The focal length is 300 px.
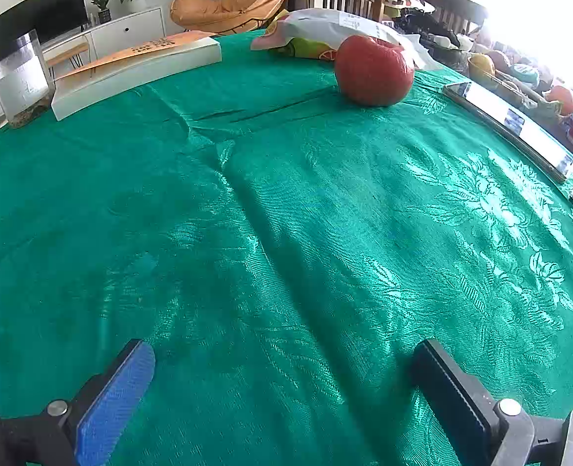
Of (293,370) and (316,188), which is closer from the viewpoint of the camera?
(293,370)

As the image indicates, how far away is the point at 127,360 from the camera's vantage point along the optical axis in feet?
0.277

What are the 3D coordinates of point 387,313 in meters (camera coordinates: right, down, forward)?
(0.042, 0.033, 0.118)

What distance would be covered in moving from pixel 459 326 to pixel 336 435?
0.231 ft

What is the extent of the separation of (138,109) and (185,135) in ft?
0.274

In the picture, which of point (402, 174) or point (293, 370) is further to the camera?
point (402, 174)

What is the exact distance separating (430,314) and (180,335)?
0.344ft

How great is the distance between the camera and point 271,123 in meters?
0.210

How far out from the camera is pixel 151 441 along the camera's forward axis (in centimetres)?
8.3

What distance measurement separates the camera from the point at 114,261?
0.436ft

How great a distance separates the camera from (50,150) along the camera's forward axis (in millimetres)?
209

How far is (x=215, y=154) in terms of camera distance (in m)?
0.186

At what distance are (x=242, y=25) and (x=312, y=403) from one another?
175.1cm

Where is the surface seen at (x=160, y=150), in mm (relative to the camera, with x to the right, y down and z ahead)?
(-86, -58, 192)

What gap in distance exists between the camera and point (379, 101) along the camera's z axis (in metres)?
0.225

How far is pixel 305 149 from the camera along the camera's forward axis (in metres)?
0.189

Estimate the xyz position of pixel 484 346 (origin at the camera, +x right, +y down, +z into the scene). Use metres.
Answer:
(0.088, 0.048, 0.106)

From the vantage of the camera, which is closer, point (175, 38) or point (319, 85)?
point (319, 85)

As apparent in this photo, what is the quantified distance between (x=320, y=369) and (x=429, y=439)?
5.2 centimetres

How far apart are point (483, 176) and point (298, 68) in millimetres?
213

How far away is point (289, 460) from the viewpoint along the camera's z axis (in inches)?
3.21

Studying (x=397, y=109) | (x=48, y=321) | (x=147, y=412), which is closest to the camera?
(x=147, y=412)

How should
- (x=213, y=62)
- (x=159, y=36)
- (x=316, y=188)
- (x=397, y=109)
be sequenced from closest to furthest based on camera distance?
(x=316, y=188) → (x=397, y=109) → (x=213, y=62) → (x=159, y=36)
